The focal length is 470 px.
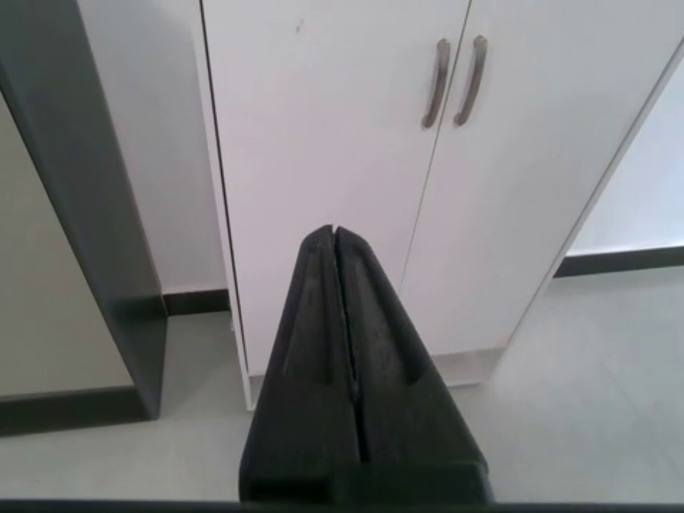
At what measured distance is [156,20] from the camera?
0.637 meters

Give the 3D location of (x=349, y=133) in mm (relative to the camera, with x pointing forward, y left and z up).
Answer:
(504, -7, 130)

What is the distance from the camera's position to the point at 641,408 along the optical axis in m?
1.010

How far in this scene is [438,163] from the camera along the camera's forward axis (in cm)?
56.4

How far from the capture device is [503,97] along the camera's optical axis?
518mm

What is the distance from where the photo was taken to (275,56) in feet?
1.394

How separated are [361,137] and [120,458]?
0.739m

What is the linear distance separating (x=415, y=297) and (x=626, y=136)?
1.116 feet

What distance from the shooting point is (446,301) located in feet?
2.552

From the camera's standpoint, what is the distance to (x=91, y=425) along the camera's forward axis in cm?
85.8

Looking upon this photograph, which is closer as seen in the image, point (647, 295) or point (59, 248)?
point (59, 248)

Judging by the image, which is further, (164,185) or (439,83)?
(164,185)

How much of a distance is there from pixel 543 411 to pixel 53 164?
0.963 metres

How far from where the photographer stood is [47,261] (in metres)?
0.541

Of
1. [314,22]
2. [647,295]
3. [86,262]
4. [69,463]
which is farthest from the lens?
[647,295]

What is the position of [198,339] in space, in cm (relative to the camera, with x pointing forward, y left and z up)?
(102.2, 31.9, -18.5)

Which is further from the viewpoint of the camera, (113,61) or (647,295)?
(647,295)

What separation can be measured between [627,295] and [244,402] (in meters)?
0.952

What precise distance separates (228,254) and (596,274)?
1.021 m

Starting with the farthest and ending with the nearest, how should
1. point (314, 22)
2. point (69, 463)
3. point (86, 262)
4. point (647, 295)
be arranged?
point (647, 295) > point (69, 463) > point (86, 262) > point (314, 22)

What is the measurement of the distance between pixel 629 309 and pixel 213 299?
0.978 metres

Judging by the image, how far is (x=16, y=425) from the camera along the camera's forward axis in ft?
2.693

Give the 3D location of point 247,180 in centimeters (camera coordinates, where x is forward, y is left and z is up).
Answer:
(51.4, 10.5, 8.4)
